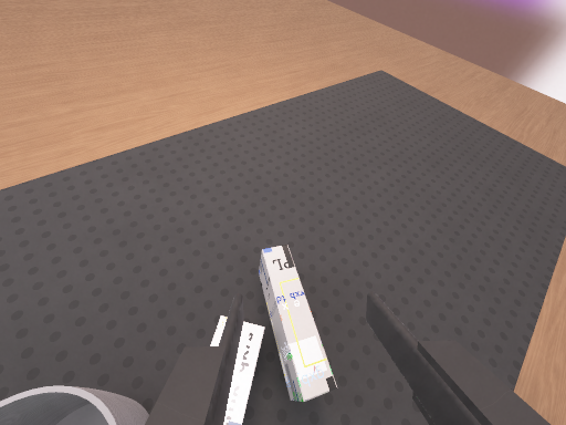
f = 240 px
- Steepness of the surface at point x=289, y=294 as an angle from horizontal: 0°
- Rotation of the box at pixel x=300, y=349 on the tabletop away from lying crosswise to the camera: 73°
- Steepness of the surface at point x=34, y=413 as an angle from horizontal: 87°
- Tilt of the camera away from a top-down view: 38°
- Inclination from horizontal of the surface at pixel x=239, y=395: 0°
